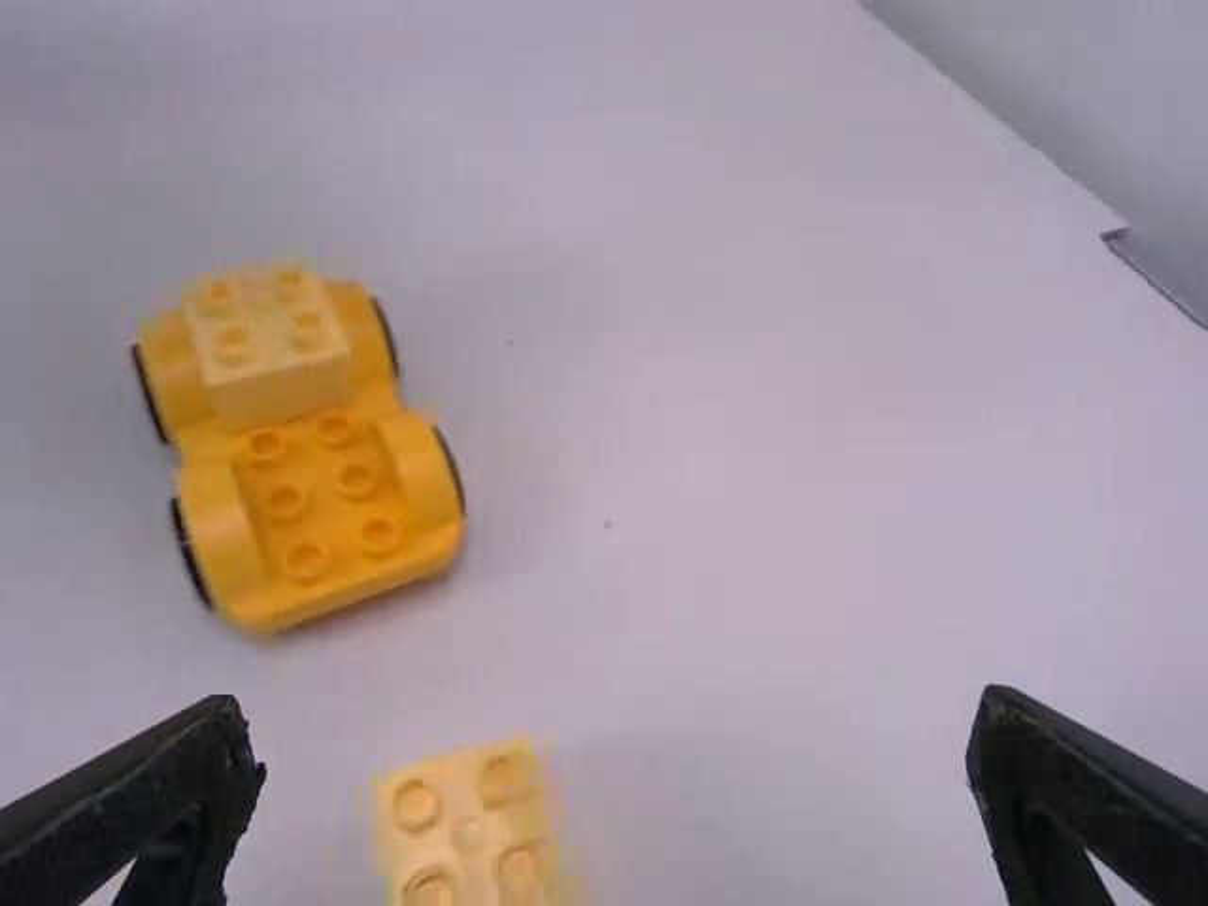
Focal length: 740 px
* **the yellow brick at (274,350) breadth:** 3.2 cm.
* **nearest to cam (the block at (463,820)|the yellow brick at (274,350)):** The block.
